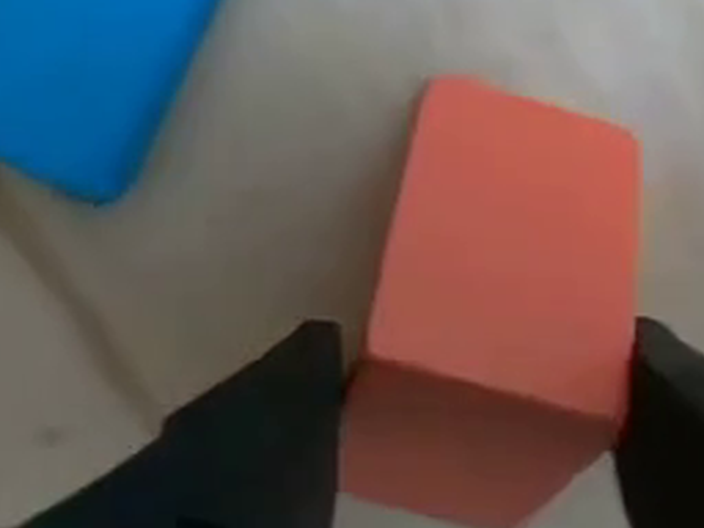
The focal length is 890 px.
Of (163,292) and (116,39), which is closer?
(116,39)

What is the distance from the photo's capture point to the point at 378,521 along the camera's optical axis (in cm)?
12.7

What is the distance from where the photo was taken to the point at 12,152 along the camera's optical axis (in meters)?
0.102

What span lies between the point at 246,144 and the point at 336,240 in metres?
0.017

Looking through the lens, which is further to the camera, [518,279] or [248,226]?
[248,226]

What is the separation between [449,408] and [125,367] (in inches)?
1.92

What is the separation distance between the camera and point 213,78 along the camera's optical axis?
114 millimetres

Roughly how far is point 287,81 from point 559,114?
35 millimetres

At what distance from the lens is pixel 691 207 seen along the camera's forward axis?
0.117 meters

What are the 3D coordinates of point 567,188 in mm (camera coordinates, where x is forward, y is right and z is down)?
(102, 25, -9)

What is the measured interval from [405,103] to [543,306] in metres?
0.035

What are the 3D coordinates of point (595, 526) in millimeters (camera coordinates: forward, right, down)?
(128, 35, 37)

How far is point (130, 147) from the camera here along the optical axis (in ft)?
0.334

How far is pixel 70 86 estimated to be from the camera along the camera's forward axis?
0.100 metres

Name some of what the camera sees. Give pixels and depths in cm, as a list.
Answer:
- red wedge (499, 292): 9.5 cm

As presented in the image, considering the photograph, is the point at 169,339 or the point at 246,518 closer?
the point at 246,518

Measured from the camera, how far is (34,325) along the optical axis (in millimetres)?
121

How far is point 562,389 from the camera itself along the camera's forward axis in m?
0.092
